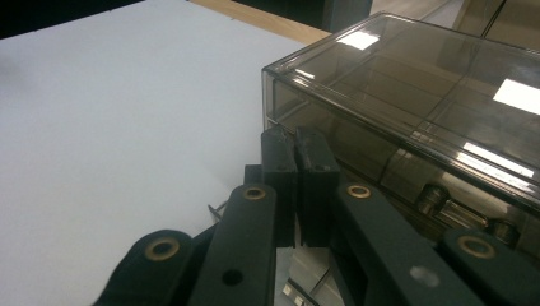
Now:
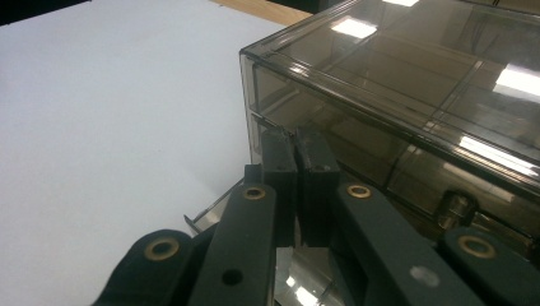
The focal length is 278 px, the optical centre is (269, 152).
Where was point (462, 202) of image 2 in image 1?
[436, 192]
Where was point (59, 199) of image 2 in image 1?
[91, 191]
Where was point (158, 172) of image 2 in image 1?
[179, 170]
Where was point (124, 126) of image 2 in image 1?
[146, 128]
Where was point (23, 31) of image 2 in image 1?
[50, 38]
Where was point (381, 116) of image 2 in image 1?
[376, 125]
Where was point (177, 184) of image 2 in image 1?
[196, 180]
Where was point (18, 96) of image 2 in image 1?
[49, 98]
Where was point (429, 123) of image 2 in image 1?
[415, 132]
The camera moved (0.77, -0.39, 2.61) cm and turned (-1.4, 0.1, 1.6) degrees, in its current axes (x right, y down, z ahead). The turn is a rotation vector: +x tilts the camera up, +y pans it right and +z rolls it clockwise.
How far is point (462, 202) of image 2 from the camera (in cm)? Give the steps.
In image 1: (436, 192)
Lens distortion: small
Corrected for the turn = (436, 192) rotated by (1.4, -0.1, -1.6) degrees = (436, 180)
Shift in x = 436 - 462 = -26 px
Pixels from centre = 436 - 269 = 167 px
Depth = (focal length × move right - pixels from centre × move ahead) / shift = (278 × 0.77 - 167 × 2.61) / (-26) = (214.06 - 435.87) / (-26) = -221.81 / (-26) = 8.5 cm
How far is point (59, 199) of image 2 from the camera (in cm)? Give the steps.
In image 1: (91, 191)
Lens distortion: small
Corrected for the turn = (91, 191) rotated by (1.4, -0.1, -1.6) degrees = (92, 189)
Shift in x = 92 - 59 = 33 px
Pixels from centre = 92 - 269 = -177 px
Depth = (focal length × move right - pixels from centre × move ahead) / shift = (278 × 0.77 - (-177) × 2.61) / 33 = (214.06 - (-461.97)) / 33 = 676.03 / 33 = 20.5 cm
